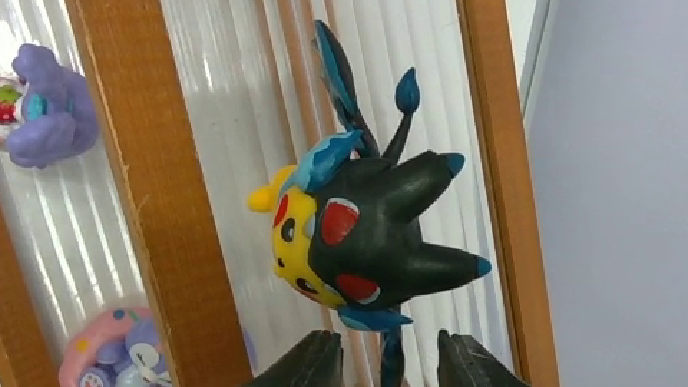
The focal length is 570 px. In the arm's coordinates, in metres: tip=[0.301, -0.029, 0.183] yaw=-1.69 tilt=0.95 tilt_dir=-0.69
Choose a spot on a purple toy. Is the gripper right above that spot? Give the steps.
Purple toy: at (42, 115)
Where the gripper would land: (331, 290)
Offset right in the picture ≈ -0.064 m
Offset up in the picture ≈ 0.055 m
Picture right, in the arm's axes = (cos(yaw), sin(yaw)) = (cos(-1.69), sin(-1.69)) = (-0.119, -0.993)
Picture up, in the arm's axes = (-sin(yaw), cos(yaw)) = (0.993, -0.119)
Move = offset right * picture right + offset up * picture up = -0.064 * (-0.119, -0.993) + 0.055 * (0.993, -0.119) = (0.062, 0.057) m
New position = tip + move = (0.301, -0.029) + (0.062, 0.057) = (0.363, 0.028) m
Distance to move = sqrt(0.062^2 + 0.057^2) = 0.084 m
Lined up (within 0.02 m)? 0.084 >= 0.02, so no
